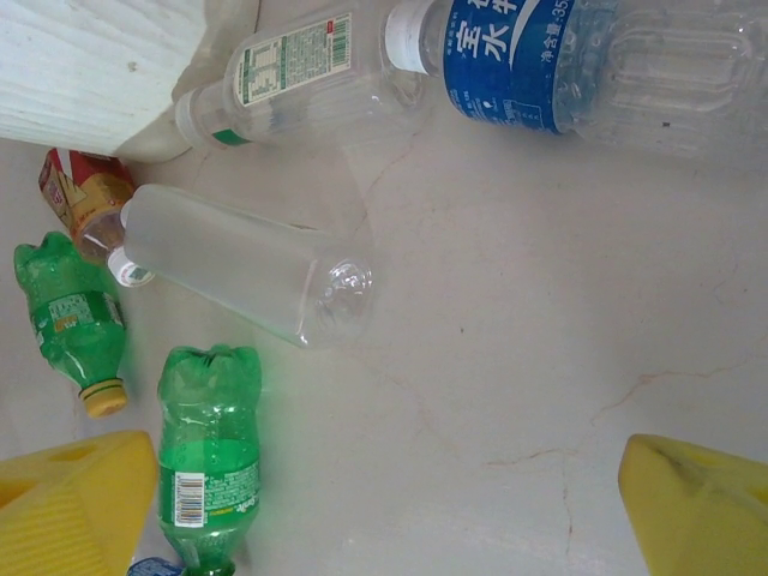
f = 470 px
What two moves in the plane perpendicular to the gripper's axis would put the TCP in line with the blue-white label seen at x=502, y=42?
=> You'd move 1.6 inches right and 3.0 inches up.
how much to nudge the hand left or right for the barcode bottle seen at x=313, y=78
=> I'd say 1.4 inches left.
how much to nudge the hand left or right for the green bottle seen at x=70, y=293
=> I'd say 10.1 inches left.
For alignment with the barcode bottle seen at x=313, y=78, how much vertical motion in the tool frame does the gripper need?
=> Estimate: 2.4 inches up.
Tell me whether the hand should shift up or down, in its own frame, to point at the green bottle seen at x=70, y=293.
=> Move the gripper down.
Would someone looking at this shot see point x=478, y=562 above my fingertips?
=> No.
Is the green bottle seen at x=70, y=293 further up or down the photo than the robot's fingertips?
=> In the photo, the green bottle seen at x=70, y=293 appears further up.
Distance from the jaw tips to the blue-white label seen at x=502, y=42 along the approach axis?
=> Estimated 4.8 inches.
